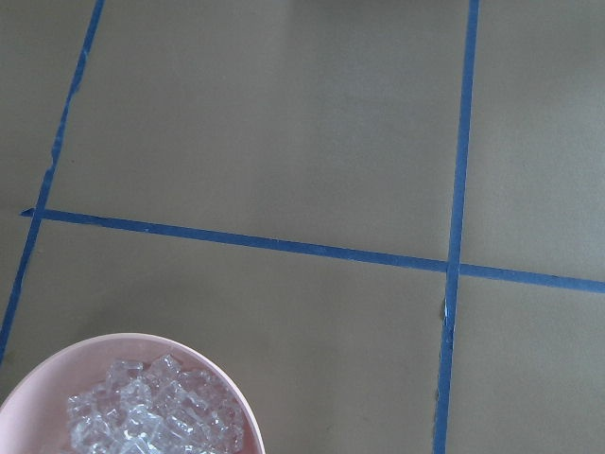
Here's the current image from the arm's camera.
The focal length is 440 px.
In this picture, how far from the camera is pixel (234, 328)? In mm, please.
about 395 millimetres
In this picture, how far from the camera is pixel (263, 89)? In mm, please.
about 445 millimetres
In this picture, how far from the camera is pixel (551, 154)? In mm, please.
about 411 millimetres
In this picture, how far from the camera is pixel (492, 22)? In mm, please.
about 445 millimetres
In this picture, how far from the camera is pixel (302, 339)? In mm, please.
about 389 millimetres
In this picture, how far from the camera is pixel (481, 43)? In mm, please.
about 440 millimetres
